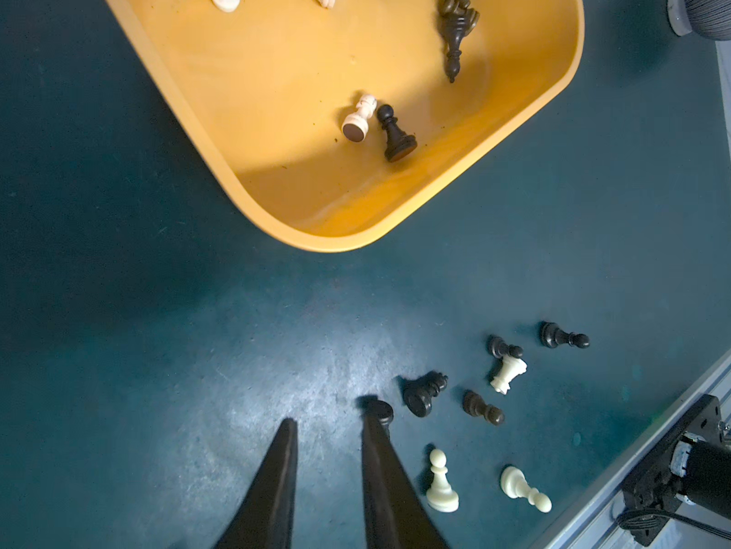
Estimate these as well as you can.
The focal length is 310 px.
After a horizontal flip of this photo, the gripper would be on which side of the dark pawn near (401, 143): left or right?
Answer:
right
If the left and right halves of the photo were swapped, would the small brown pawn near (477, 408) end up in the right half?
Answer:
no
